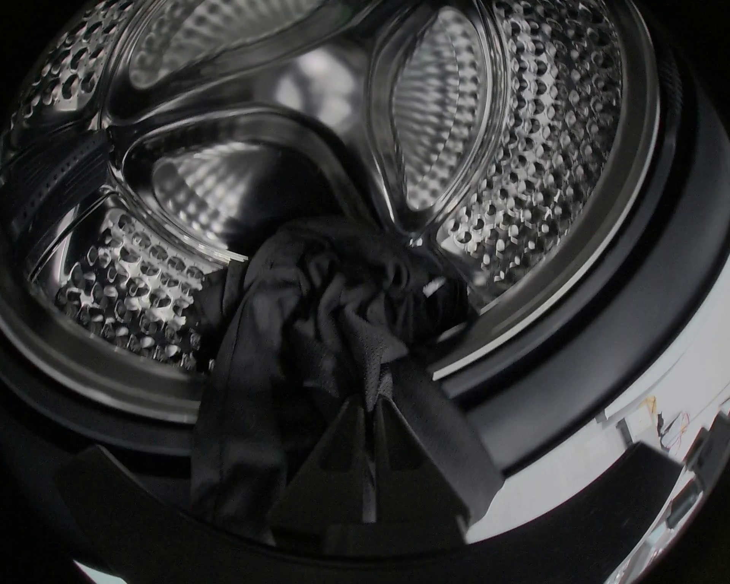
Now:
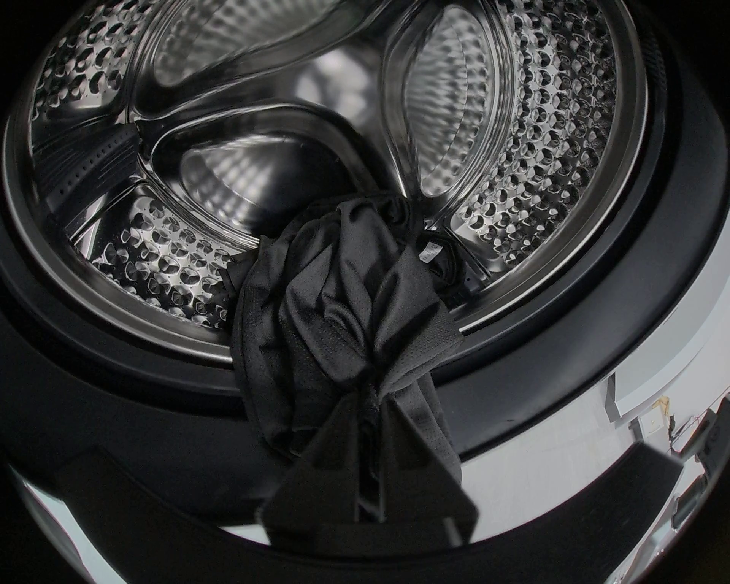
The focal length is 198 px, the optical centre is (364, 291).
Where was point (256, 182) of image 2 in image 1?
[234, 191]
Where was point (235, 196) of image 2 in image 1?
[211, 207]
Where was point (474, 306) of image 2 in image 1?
[463, 339]
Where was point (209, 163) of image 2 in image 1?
[182, 172]
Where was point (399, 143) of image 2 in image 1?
[384, 151]
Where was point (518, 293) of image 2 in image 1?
[510, 327]
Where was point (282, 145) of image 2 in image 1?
[261, 153]
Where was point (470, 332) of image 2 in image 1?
[459, 371]
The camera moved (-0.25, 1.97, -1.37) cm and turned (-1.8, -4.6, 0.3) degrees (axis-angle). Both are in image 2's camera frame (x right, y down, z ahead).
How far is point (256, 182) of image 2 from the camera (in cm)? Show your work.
Same point in image 1: (234, 191)
Lens distortion: too large to triangulate
Depth ≈ 21.9 cm
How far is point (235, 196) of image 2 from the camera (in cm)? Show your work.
Same point in image 1: (211, 207)
Lens distortion: too large to triangulate
Depth ≈ 22.4 cm
